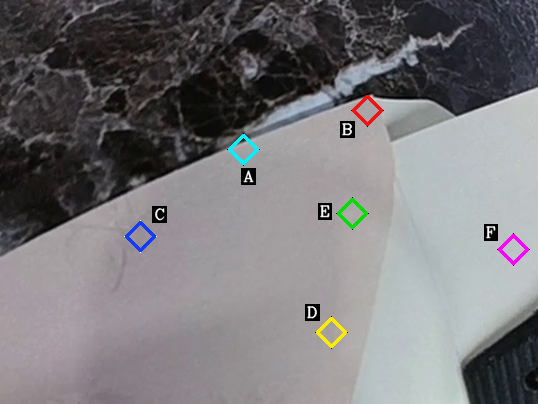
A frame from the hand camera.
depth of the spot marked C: 82 mm.
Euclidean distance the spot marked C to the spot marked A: 27 mm.
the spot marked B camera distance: 108 mm.
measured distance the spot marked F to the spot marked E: 41 mm.
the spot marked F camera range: 102 mm.
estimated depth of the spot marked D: 95 mm.
